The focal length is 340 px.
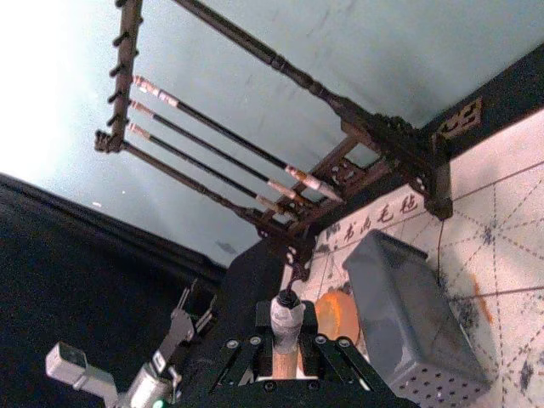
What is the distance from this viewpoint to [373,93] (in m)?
0.42

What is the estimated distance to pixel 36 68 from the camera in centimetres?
57.3

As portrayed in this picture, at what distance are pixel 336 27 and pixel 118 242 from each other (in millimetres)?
935

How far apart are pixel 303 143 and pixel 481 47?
26.3 centimetres

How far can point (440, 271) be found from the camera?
0.28m

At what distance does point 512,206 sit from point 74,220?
1.11 meters

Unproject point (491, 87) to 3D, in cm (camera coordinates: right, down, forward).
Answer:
(23.0, -12.1, 34.3)

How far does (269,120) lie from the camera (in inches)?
20.12

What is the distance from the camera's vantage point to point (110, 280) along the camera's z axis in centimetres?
100.5

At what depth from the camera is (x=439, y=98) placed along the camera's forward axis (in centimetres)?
39.4

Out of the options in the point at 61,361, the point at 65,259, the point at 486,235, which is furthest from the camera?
the point at 65,259

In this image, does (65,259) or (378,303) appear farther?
(65,259)

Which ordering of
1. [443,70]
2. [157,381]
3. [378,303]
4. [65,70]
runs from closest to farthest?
[378,303] → [443,70] → [157,381] → [65,70]

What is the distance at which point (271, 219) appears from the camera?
0.51 m

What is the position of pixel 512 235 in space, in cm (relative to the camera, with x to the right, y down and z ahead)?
(17.5, 2.3, 24.0)

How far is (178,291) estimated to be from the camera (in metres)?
1.06

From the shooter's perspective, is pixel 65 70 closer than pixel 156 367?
No

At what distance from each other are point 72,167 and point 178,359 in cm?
60.7

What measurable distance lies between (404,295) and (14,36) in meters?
0.66

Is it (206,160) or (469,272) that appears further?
(206,160)

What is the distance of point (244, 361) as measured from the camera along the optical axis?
0.450 ft

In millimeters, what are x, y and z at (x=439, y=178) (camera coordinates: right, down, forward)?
(163, -25, 320)

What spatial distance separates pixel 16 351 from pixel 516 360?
1.08 m
